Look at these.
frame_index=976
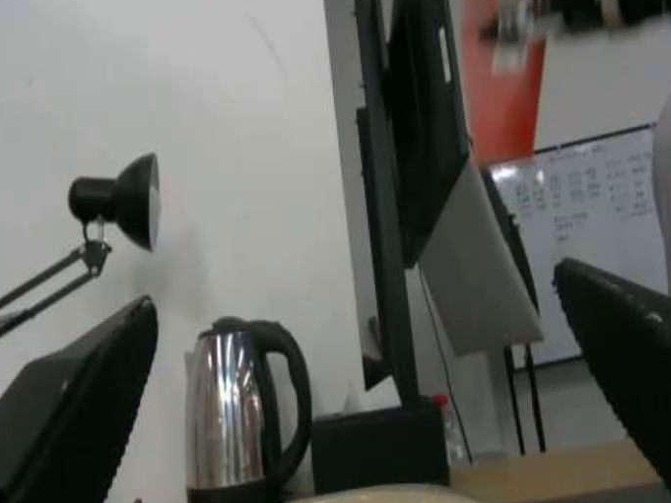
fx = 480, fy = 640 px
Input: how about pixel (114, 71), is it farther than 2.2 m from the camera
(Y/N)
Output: N
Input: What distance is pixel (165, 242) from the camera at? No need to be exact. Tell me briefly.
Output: Pixel (165, 242) sits 0.89 m from the camera.
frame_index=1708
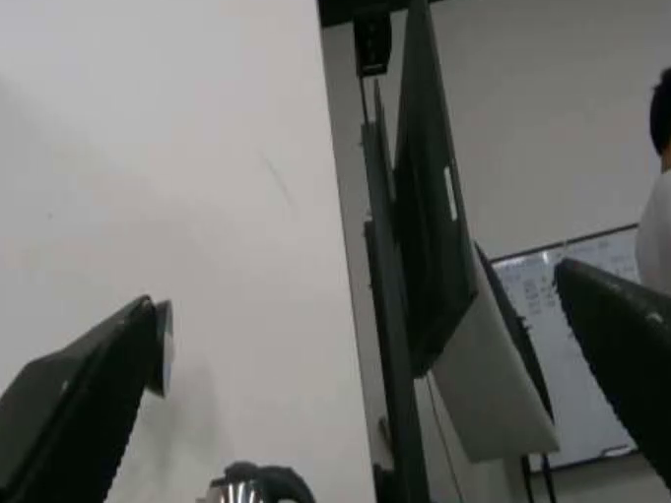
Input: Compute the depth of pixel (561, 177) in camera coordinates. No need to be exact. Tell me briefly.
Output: The z-distance from the camera to pixel (561, 177) is 2.96 m.
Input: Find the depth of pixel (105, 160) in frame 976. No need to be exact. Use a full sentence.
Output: From the look of it, pixel (105, 160) in frame 976 is 0.90 m from the camera.
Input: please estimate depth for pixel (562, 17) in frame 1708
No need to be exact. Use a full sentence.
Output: From the look of it, pixel (562, 17) in frame 1708 is 3.21 m from the camera.
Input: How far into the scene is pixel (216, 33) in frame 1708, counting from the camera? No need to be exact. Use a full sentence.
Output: The estimated depth of pixel (216, 33) in frame 1708 from the camera is 1.03 m.
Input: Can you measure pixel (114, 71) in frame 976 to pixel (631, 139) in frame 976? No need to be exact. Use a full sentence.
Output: The estimated distance from pixel (631, 139) in frame 976 to pixel (114, 71) in frame 976 is 2.86 m.
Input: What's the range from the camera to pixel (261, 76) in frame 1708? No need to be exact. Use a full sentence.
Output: The range from the camera to pixel (261, 76) in frame 1708 is 1.01 m.
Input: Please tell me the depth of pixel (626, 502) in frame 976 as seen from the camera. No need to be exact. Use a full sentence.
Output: The camera is separated from pixel (626, 502) in frame 976 by 0.51 m.
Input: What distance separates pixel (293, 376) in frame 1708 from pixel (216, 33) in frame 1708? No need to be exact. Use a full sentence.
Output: Going straight from pixel (293, 376) in frame 1708 to pixel (216, 33) in frame 1708 covers 0.58 m.
